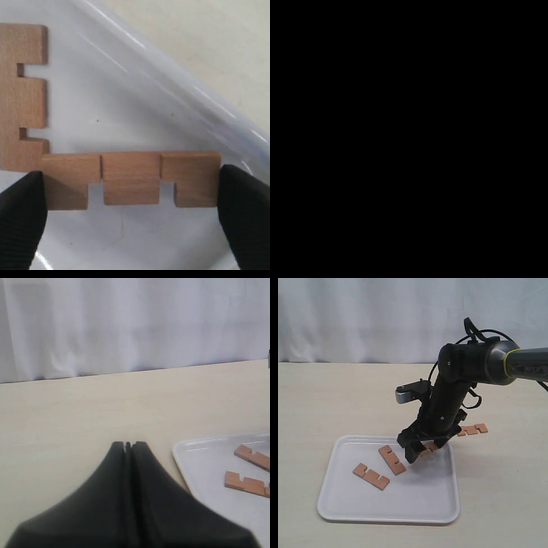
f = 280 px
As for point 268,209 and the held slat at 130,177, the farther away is the held slat at 130,177.
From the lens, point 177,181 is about twelve centimetres away.
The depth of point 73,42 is thirteen centimetres.
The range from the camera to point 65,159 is eleven centimetres.
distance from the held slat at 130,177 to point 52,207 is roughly four centimetres
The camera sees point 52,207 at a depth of twelve centimetres.
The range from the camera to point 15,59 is thirteen centimetres.
